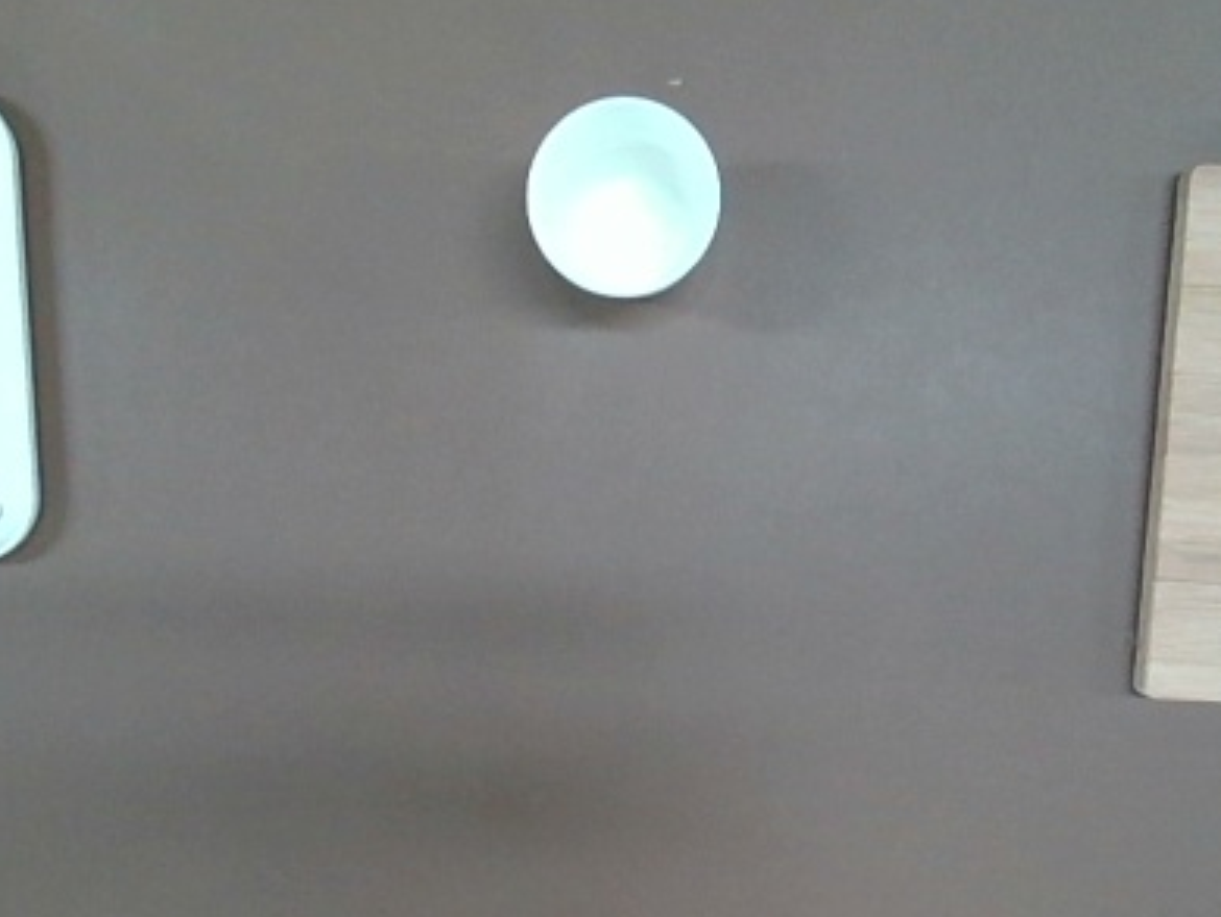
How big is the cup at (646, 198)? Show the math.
True size ≈ 7.7 cm
Edge pixels: (527, 198), (718, 198)
Size in pixels = 718 − 527 = 191 px
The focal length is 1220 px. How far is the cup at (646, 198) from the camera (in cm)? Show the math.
Distance from the camera = focal length × true size / size in pixels = 1220 × 7.7 / 191 = 49.2 cm
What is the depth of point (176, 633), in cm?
58.8
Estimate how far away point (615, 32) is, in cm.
54.5
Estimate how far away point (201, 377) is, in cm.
57.2
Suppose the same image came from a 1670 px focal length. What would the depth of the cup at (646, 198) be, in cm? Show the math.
Distance from the camera = focal length × true size / size in pixels = 1670 × 7.7 / 191 = 67.3 cm
